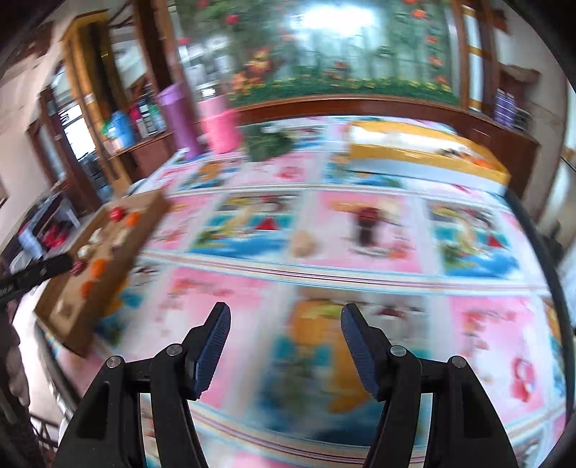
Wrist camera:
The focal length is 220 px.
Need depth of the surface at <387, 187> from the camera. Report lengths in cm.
28.2
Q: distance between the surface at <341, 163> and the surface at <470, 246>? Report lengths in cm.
24.5
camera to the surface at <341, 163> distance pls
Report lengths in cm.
35.0
